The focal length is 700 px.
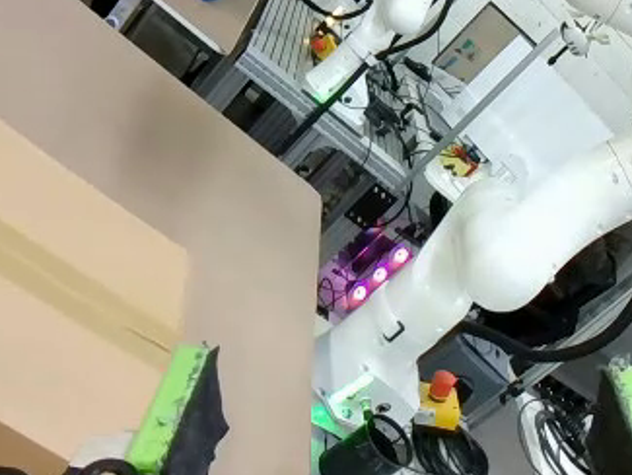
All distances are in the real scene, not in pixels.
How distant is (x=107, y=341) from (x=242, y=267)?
0.405 meters

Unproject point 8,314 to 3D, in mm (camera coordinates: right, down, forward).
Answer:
(-208, 52, 444)

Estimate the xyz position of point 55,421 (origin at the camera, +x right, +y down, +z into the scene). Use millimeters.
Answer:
(-165, 114, 411)

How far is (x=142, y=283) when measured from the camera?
1.853ft

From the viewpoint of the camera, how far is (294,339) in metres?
0.844

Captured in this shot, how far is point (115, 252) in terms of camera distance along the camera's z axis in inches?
22.18

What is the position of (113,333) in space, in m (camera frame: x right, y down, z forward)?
(-0.151, 0.071, 0.503)

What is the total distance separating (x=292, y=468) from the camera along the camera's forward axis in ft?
2.179

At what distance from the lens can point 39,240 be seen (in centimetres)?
50.5

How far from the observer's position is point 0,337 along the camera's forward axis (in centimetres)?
42.6

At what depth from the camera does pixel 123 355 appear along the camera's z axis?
0.494 m

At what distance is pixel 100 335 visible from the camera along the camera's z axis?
1.611ft

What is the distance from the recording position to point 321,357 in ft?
2.781
